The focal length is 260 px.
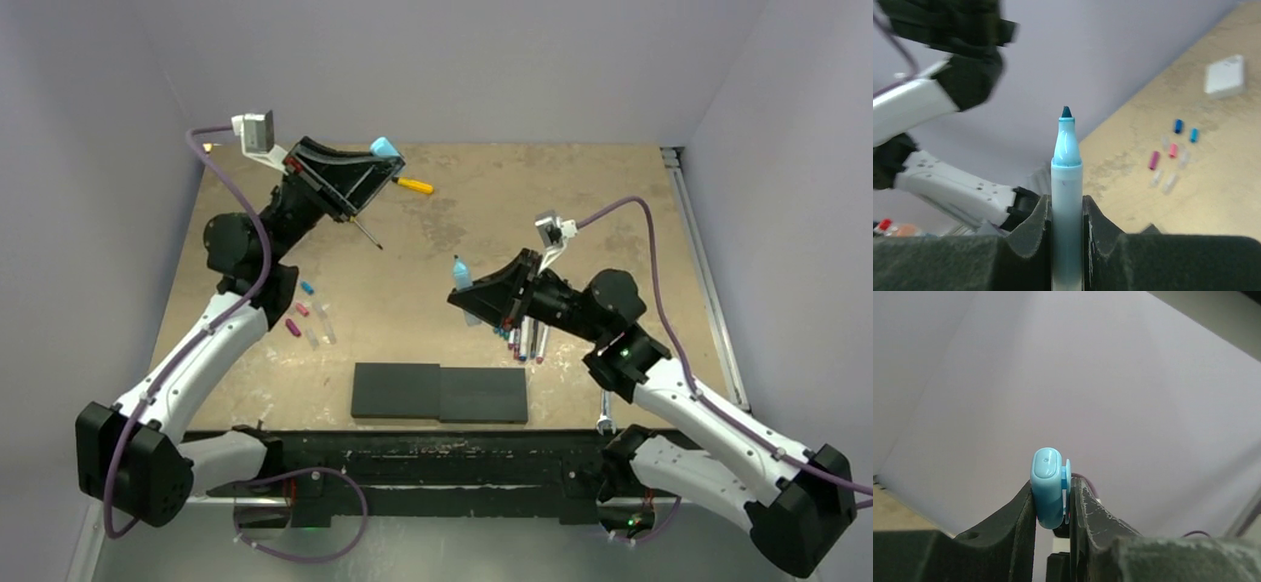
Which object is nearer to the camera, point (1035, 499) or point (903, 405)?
point (1035, 499)

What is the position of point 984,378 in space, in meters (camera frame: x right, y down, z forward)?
(-0.255, -0.181, 0.814)

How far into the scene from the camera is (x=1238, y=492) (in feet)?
2.460

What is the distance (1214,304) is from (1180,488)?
2121 mm

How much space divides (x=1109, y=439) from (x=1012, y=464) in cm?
31.1

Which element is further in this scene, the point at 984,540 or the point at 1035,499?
the point at 1035,499

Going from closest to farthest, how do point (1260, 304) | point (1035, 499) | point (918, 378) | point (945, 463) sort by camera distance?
point (1035, 499)
point (918, 378)
point (945, 463)
point (1260, 304)

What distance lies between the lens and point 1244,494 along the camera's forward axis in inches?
29.46

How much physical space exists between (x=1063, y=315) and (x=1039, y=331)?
0.281 feet

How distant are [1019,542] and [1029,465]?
736 mm

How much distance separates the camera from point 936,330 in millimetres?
743

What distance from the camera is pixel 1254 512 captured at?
0.727 meters

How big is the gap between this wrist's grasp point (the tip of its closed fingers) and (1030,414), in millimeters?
671

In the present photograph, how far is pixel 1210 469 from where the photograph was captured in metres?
0.754

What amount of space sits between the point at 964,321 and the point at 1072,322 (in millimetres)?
336

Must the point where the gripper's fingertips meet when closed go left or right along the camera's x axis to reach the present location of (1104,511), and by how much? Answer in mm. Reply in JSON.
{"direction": "right", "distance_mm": 20}

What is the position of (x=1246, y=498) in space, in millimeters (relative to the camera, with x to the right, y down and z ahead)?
(530, 183, 748)

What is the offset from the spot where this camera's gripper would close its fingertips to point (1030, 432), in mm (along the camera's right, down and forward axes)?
(-108, -38, 659)

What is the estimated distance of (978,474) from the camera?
834mm

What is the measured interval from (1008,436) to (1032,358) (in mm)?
248

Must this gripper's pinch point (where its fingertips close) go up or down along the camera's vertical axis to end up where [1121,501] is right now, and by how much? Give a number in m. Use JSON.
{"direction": "down", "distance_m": 0.173}

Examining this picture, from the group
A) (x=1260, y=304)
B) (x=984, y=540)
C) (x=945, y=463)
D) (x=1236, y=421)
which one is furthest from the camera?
(x=1260, y=304)

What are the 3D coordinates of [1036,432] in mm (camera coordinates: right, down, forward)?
(-94, -14, 805)

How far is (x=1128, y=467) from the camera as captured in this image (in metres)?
0.780

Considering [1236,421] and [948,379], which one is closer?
[1236,421]

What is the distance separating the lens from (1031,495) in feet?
0.395

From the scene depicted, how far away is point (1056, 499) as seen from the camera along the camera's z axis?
4.74 inches
